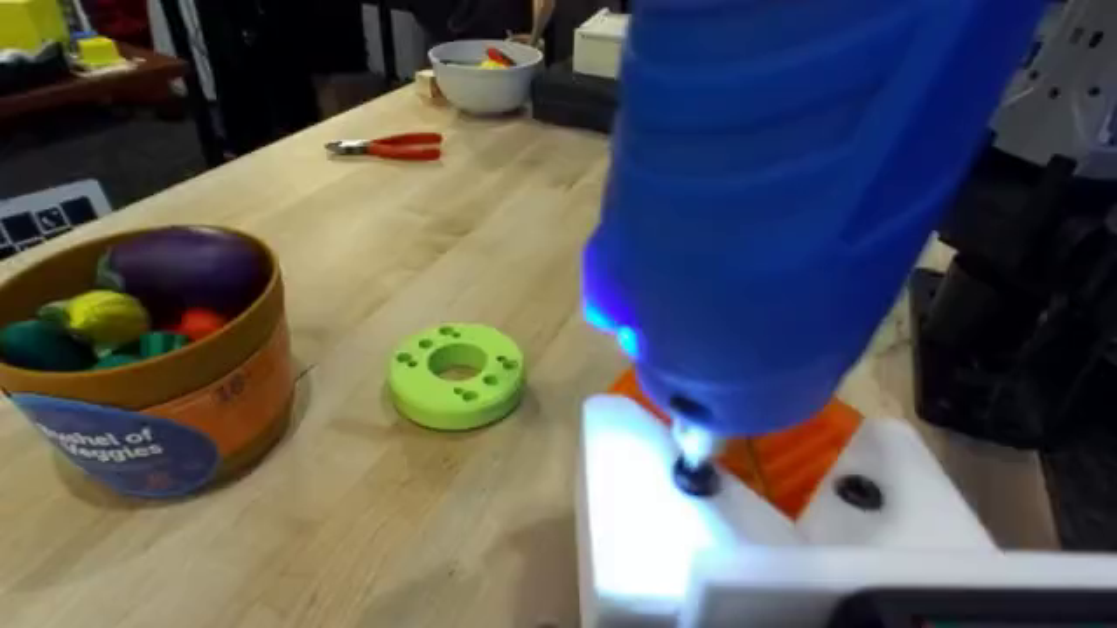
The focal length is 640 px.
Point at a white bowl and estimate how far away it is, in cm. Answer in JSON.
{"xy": [486, 74], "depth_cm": 79.4}
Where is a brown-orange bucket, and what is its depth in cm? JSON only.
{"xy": [121, 419], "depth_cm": 29.0}
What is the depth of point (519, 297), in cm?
50.9
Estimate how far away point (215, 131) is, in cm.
258.6
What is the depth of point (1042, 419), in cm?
39.3
